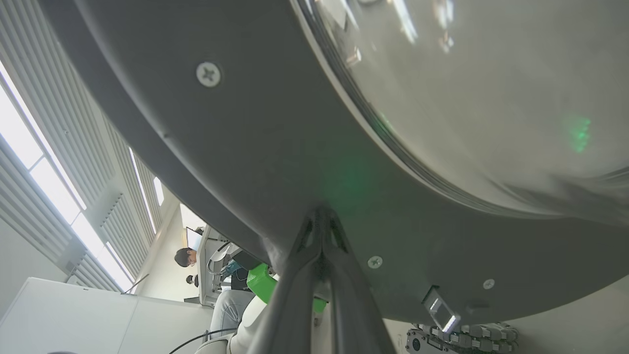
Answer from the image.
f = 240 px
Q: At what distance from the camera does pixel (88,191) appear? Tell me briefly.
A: From the viewpoint of this photo, pixel (88,191) is 226.2cm away.
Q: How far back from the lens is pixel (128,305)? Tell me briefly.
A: Measured from the camera, pixel (128,305) is 128.5cm away.
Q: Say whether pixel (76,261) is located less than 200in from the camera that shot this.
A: yes
